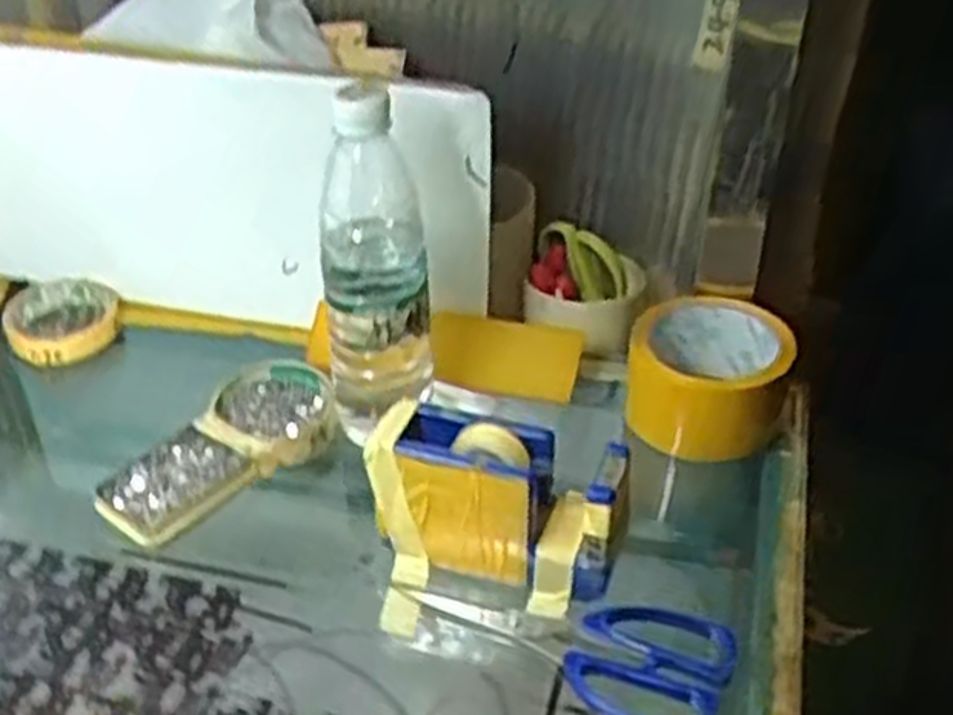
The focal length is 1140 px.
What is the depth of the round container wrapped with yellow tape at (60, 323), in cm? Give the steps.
Edges: (1, 323), (120, 323)
True size ≈ 9.1 cm
Apparent size = 120 - 1 = 119 px
Distance = focal length × true size / apparent size = 1140 × 9.1 / 119 = 87.2 cm
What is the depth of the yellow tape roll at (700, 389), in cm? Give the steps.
Edges: (627, 356), (798, 356)
True size ≈ 10.7 cm
Apparent size = 798 - 627 = 171 px
Distance = focal length × true size / apparent size = 1140 × 10.7 / 171 = 71.3 cm
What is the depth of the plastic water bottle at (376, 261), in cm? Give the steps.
Edges: (340, 87), (367, 437)
True size ≈ 20.6 cm
Apparent size = √((367 - 340)² + (437 - 87)²) = 351 px
Distance = focal length × true size / apparent size = 1140 × 20.6 / 351 = 66.9 cm
